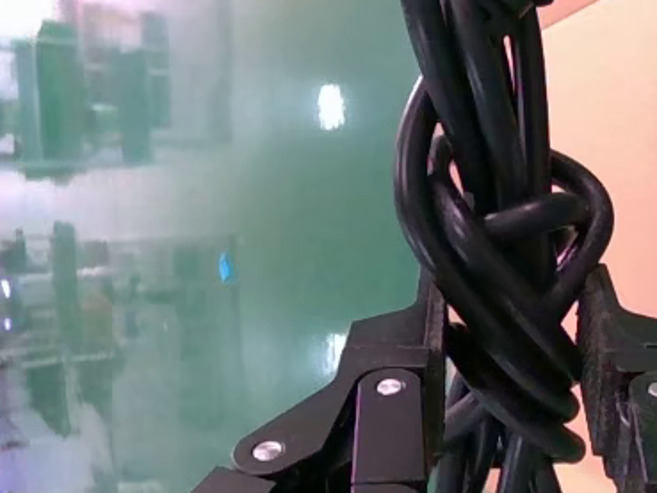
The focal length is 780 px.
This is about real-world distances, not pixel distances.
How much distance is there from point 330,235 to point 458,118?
5.966 ft

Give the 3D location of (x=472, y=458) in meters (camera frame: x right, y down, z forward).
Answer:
(0.032, 0.046, 0.165)

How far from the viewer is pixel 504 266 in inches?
5.66

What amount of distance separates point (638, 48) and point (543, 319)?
21.8cm

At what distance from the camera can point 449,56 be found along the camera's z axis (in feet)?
0.47

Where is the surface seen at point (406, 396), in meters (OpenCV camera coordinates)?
(0.012, 0.023, 0.118)

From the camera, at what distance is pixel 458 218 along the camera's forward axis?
145 millimetres

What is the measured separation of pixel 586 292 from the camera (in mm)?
150

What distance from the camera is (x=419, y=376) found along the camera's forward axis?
125 millimetres

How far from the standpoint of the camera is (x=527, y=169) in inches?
5.89

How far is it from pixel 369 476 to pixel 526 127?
81 millimetres

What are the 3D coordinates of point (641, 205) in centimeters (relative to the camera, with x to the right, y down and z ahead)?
(13.6, -1.8, 32.1)

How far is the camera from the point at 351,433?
11.8 cm

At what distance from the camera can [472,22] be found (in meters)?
0.14

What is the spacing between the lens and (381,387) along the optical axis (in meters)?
0.12
